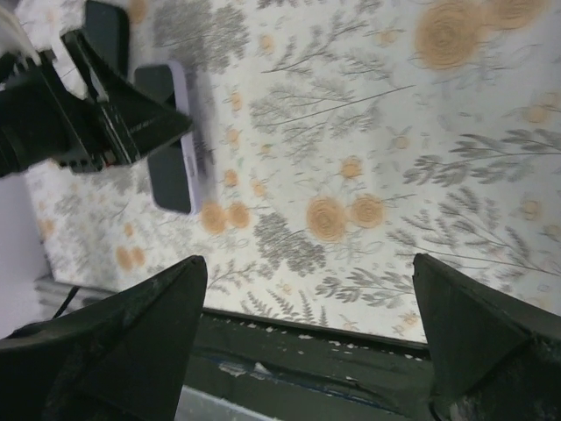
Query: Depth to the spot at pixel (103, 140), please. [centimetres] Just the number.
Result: 30.5
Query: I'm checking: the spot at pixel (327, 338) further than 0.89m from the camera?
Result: no
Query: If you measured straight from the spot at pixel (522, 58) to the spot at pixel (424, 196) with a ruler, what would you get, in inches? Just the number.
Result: 4.3
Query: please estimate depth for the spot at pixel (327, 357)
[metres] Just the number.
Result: 0.374
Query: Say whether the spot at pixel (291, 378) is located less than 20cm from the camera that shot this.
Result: no
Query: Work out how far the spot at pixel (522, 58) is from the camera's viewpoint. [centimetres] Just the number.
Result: 22.0
